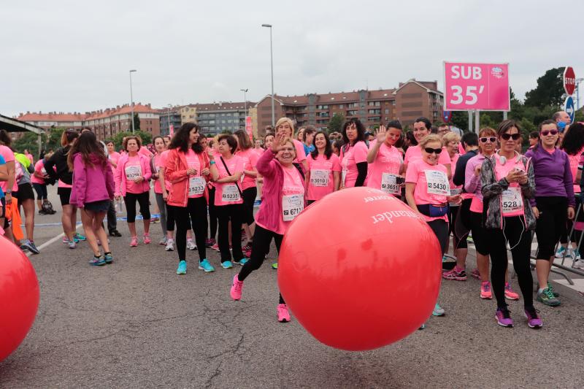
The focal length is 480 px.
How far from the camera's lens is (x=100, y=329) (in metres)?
4.69

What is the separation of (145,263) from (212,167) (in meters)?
1.96

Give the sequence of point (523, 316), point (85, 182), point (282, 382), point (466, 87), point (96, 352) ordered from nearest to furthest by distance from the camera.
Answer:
point (282, 382)
point (96, 352)
point (523, 316)
point (85, 182)
point (466, 87)

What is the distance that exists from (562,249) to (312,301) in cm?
695

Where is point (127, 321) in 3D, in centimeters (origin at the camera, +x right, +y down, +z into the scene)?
(-170, 131, 491)

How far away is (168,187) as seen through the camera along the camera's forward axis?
27.1ft

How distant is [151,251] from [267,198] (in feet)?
14.3

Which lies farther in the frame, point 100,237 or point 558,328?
point 100,237

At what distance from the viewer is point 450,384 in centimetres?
339

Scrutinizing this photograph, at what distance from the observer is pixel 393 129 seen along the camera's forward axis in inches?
228

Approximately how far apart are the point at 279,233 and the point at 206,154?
3.03 m

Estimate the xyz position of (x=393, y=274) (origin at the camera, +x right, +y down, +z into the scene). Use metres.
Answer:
(0.60, 0.47, 2.83)

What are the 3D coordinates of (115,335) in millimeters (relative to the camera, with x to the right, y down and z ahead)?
(-1670, 1334, 4512)

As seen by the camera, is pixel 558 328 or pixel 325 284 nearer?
pixel 325 284

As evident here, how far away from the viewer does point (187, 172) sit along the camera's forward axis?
6.85m

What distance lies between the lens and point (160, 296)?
579cm

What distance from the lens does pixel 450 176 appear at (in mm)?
6203

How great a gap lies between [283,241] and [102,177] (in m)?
5.11

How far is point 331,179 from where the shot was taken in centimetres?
754

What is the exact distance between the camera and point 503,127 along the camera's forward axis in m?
4.79

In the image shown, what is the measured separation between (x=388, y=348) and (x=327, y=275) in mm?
1558

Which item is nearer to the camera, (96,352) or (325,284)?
(325,284)

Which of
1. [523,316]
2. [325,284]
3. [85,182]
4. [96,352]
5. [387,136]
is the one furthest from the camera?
[85,182]
